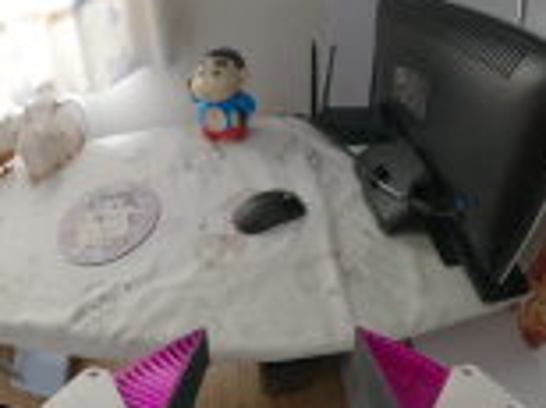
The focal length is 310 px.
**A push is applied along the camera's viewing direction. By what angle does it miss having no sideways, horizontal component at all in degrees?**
48

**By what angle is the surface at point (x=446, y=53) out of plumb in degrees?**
5

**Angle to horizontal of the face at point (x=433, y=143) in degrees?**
72

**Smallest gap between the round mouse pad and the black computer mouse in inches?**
5.9

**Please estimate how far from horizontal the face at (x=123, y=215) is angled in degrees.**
2

